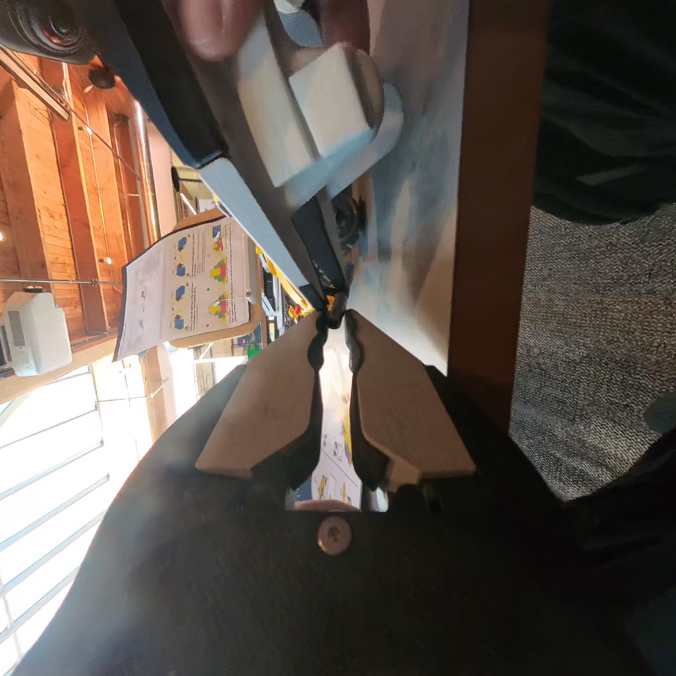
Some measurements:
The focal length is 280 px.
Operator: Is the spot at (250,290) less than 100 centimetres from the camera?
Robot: yep
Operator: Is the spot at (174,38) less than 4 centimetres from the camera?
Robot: nope
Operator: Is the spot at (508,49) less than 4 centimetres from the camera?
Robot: nope
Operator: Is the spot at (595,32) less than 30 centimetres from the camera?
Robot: yep
